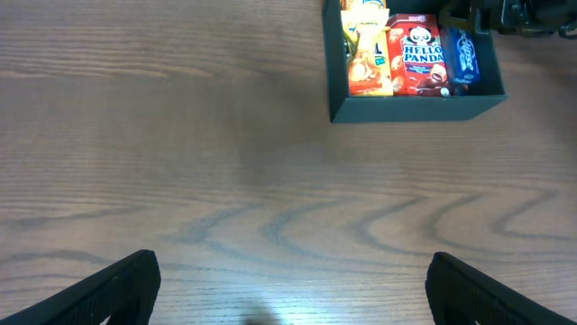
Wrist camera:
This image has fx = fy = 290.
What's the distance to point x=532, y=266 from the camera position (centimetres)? roughly 37.8 cm
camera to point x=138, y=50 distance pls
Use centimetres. roughly 41.2 cm
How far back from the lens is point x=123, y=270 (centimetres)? roughly 7.7 cm
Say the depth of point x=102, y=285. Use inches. roughly 2.7 in
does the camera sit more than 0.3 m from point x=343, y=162 yes
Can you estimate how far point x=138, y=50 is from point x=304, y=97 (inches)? roughly 9.6 in
